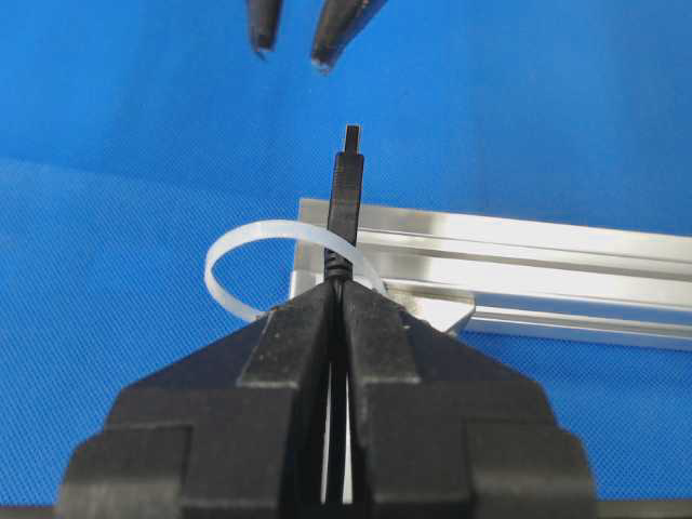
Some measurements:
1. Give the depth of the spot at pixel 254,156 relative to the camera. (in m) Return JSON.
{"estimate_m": 0.271}
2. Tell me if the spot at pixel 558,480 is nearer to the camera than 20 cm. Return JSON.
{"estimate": true}
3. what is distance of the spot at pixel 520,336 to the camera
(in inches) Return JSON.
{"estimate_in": 9.5}
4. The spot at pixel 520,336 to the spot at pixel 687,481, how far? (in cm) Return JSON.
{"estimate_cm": 6.7}
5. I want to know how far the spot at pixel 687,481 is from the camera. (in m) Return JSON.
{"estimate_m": 0.220}
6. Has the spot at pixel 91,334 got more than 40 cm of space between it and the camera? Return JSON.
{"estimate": false}
